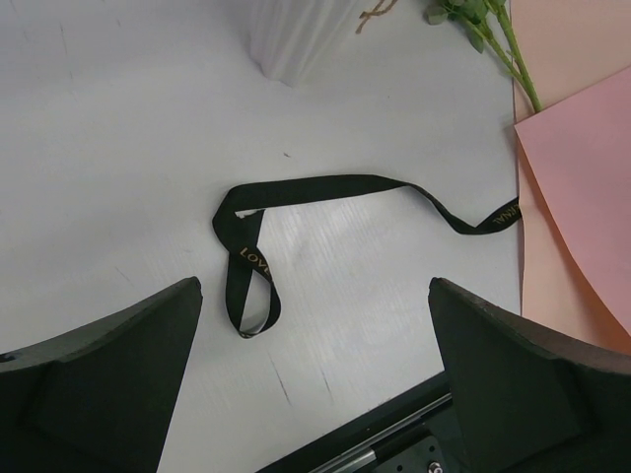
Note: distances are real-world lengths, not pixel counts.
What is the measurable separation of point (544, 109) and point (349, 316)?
1.112 ft

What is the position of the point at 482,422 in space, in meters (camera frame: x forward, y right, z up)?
(0.100, 0.043, -0.047)

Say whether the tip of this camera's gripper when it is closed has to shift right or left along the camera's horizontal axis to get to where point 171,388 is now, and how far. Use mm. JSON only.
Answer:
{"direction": "left", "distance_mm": 44}

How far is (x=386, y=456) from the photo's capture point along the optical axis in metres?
0.397

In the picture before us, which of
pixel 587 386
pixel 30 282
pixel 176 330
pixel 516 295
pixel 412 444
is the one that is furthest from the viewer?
pixel 516 295

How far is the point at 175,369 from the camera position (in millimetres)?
123

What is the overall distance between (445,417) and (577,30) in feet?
1.606

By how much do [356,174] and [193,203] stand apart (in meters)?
0.160

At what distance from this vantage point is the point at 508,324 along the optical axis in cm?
9.5

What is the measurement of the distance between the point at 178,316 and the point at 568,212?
1.610ft

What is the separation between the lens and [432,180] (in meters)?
0.418

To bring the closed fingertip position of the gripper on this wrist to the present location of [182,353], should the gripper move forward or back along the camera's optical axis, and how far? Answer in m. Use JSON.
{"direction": "back", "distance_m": 0.019}

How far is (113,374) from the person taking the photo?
0.087 meters

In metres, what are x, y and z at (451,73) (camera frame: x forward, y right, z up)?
(0.424, 0.147, 0.187)

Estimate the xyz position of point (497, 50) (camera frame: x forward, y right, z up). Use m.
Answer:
(0.434, 0.204, 0.218)

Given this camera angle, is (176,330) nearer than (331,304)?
Yes

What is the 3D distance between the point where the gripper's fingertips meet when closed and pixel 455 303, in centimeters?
5.4

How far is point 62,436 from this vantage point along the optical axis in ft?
0.230

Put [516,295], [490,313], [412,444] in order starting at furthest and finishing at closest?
[516,295] → [412,444] → [490,313]

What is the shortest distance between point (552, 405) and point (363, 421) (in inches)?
14.17

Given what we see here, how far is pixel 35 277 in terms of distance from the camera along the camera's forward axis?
0.318 metres

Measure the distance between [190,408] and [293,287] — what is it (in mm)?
144

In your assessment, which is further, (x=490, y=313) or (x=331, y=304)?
(x=331, y=304)

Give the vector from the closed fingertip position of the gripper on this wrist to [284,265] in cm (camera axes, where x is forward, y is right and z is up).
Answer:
(22.5, -3.0, -0.5)

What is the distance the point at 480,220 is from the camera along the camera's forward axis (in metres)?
0.433

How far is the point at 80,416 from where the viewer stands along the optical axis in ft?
0.245

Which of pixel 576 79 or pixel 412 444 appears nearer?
pixel 412 444
